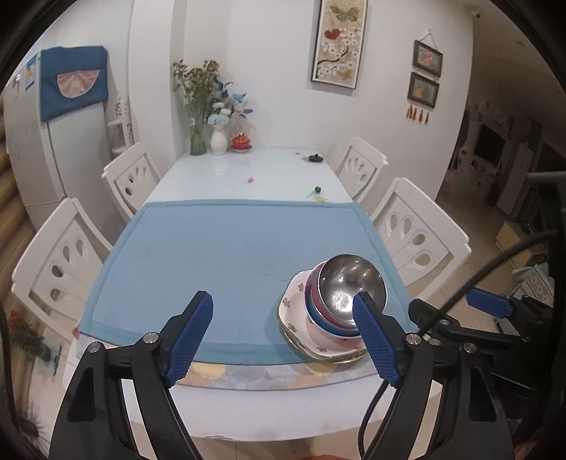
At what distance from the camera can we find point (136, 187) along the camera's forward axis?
744 mm

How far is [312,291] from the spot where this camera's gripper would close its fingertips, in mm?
188

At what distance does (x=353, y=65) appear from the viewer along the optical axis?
2.808ft

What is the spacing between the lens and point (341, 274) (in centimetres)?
32.6

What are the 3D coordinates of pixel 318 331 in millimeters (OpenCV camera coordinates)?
(63, 160, 337)

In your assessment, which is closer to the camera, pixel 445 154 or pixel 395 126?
pixel 395 126

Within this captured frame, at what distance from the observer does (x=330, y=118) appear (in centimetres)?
109.0

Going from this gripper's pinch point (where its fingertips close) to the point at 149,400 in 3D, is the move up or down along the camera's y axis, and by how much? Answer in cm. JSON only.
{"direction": "down", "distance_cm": 1.7}

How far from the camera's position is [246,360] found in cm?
32.0

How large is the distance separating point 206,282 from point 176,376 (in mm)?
396

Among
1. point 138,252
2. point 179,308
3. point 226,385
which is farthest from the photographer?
point 138,252

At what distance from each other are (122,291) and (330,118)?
1240 mm

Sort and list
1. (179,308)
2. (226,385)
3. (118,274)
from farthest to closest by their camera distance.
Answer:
(118,274) > (179,308) > (226,385)

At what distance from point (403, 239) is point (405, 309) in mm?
263

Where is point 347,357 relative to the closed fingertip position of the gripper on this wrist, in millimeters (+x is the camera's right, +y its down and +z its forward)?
(107, 161, 169)

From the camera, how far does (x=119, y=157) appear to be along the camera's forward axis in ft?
2.034

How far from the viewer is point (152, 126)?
0.845 meters

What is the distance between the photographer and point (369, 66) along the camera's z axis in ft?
2.864

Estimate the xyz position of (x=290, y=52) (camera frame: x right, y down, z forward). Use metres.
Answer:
(0.052, -0.952, 0.826)

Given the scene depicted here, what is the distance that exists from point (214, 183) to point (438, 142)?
1.526 metres

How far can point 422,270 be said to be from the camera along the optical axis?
1.677 feet

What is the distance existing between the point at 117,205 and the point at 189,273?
466 millimetres

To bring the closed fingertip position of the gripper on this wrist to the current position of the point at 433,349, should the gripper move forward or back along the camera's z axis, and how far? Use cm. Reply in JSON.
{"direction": "back", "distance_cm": 6.1}

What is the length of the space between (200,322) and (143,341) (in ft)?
0.108

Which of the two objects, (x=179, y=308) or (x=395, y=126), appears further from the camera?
(x=395, y=126)

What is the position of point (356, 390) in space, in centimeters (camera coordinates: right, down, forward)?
(13.1, 26.5, 29.0)

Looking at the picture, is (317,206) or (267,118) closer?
(317,206)
